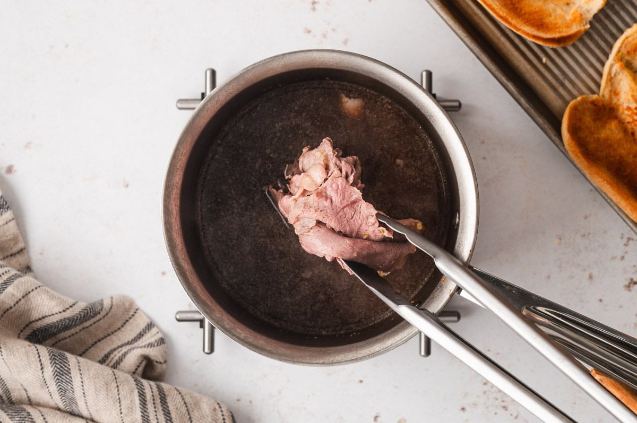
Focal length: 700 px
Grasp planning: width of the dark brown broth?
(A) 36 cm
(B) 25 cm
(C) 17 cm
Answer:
(C)
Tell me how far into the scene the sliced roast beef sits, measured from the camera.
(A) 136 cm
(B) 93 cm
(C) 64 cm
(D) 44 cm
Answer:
(D)
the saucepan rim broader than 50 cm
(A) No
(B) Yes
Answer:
(A)
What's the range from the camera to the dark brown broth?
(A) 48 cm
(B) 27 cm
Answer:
(A)
